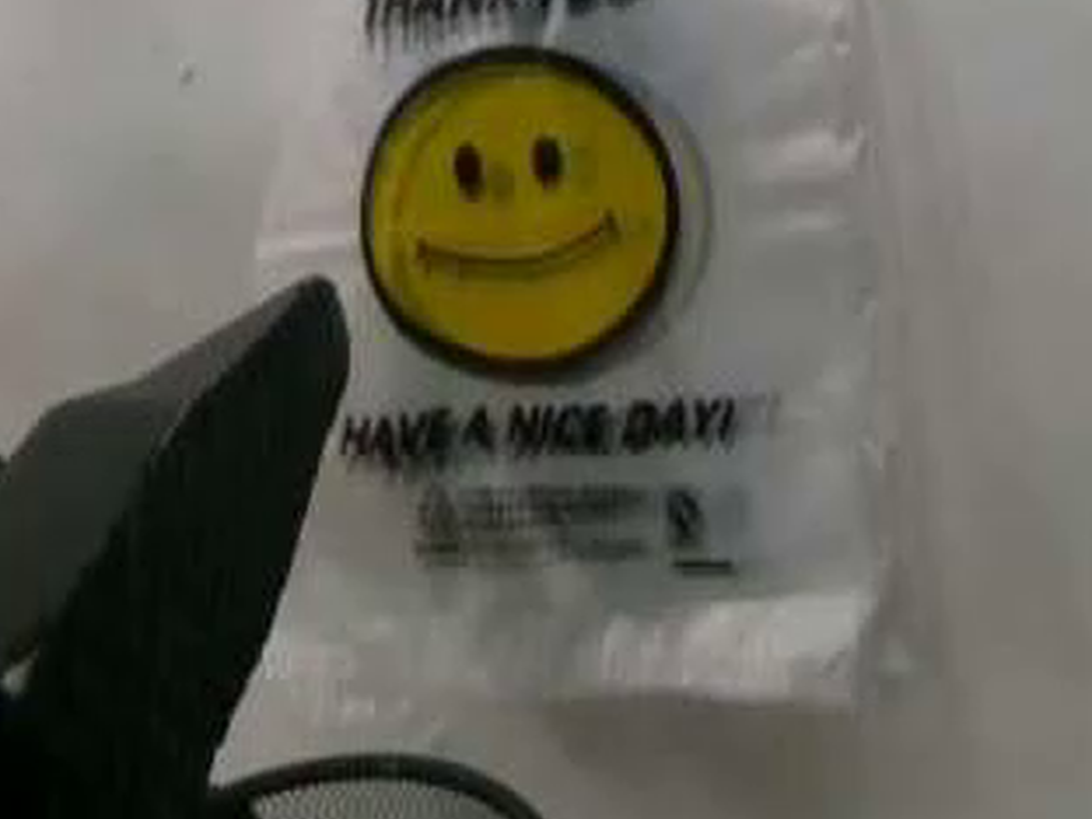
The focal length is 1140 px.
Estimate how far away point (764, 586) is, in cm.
53.5
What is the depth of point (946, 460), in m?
0.543
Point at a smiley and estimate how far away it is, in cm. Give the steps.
Position in the image: (519, 190)
Edge pixels: (362, 211), (677, 211)
Apparent span = 677 - 362 = 315 px
True span ≈ 15.7 cm
Distance = focal length × true span / apparent span = 1140 × 15.7 / 315 = 56.8 cm
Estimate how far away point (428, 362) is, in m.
0.562
